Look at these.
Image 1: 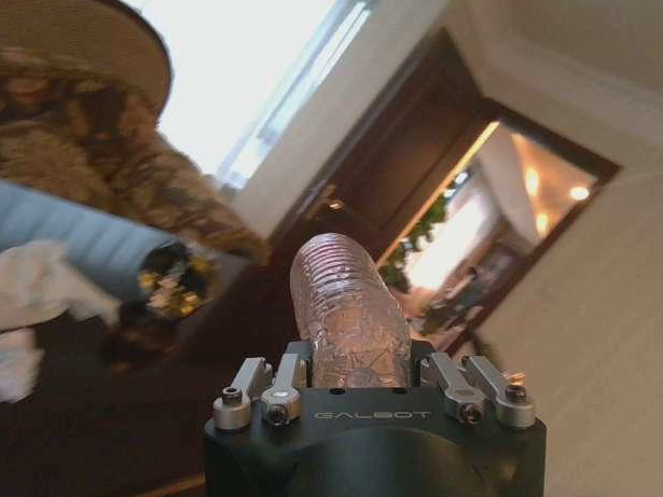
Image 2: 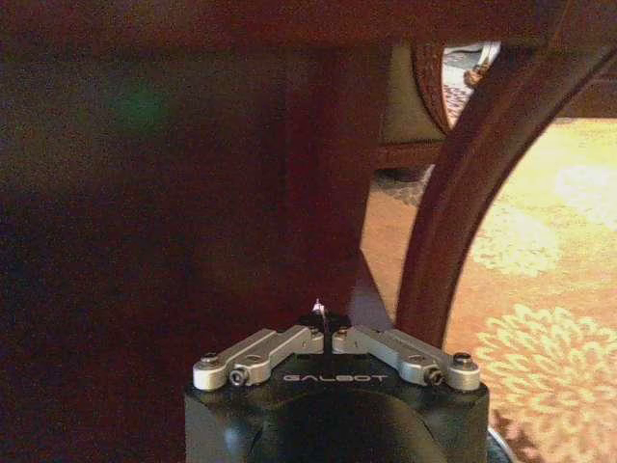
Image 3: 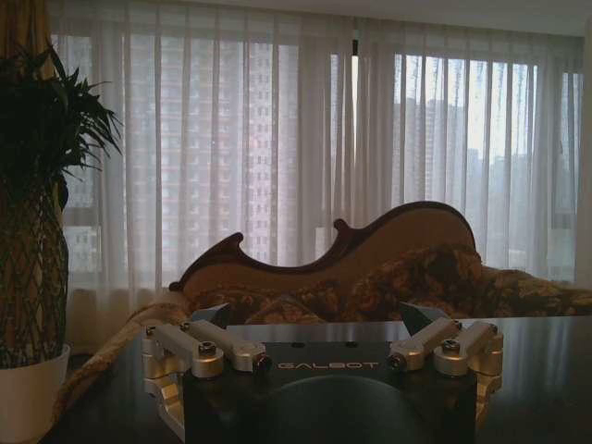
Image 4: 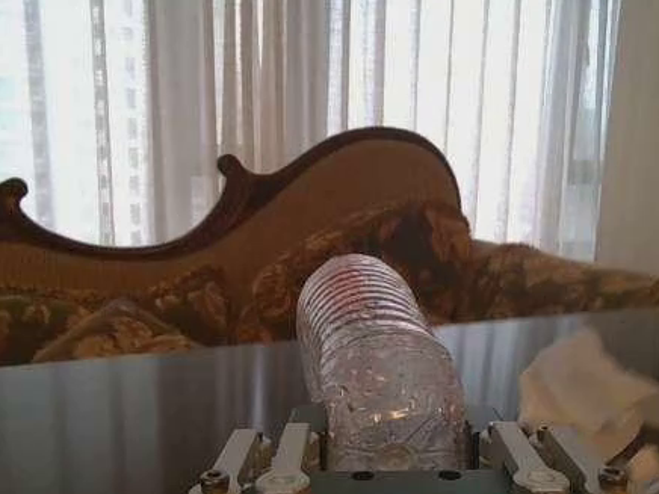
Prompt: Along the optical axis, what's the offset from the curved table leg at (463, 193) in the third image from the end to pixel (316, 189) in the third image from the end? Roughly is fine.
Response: 0.4 m.

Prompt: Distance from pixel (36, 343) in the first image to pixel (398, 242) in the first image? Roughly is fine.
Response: 2.6 m.

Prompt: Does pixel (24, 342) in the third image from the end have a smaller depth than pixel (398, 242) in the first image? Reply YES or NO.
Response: YES.

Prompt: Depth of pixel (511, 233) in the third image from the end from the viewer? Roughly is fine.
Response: 1.1 m.

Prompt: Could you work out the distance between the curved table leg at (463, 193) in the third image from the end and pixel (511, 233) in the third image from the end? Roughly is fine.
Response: 0.9 m.

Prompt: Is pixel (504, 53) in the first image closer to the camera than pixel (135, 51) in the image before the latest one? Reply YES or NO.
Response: NO.

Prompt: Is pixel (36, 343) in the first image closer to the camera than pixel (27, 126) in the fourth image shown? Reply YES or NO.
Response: YES.

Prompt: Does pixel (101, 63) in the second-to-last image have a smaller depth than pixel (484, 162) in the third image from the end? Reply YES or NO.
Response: NO.

